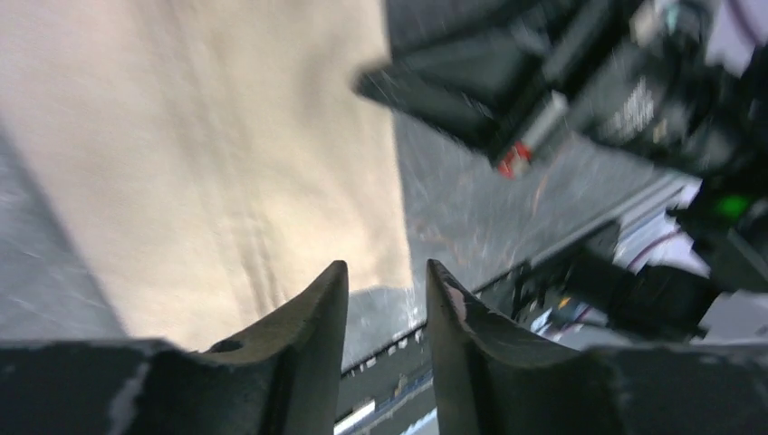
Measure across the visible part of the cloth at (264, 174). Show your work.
Real span ≈ 18.9 cm
Opposite edges: (33, 174), (398, 174)
Span in the image = 398 − 33 = 365 px
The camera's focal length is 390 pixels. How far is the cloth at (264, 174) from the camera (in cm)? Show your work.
Depth = focal length × real span / span in the image = 390 × 18.9 / 365 = 20.2 cm
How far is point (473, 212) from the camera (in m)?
0.34
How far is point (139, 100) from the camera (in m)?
0.17
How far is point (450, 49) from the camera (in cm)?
18.3
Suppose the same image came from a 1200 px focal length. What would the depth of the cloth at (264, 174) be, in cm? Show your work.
Depth = focal length × real span / span in the image = 1200 × 18.9 / 365 = 62.1 cm
